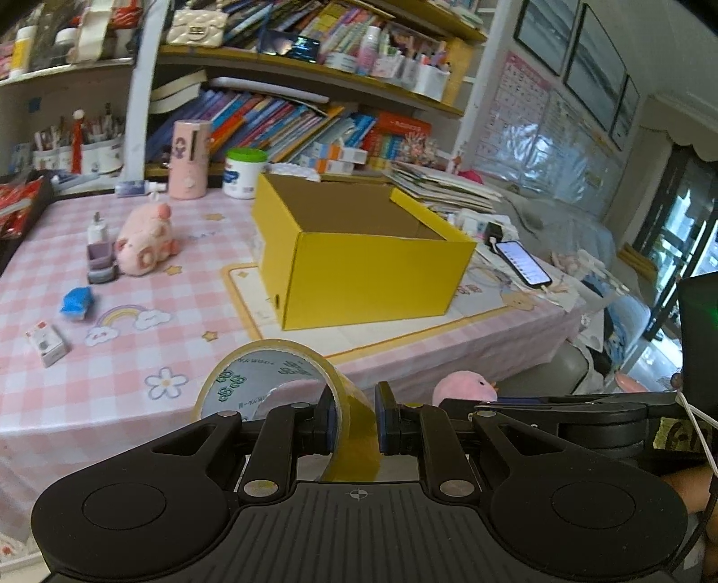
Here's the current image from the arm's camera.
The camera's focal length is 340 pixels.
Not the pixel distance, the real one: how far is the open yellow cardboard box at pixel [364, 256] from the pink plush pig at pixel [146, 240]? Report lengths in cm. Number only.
28.0
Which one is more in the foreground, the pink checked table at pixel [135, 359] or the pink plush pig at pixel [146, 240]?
pink checked table
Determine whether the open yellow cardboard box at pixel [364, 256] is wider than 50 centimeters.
No
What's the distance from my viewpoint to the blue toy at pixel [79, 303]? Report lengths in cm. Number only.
27.1
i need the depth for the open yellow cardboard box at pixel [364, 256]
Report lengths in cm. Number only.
35.1
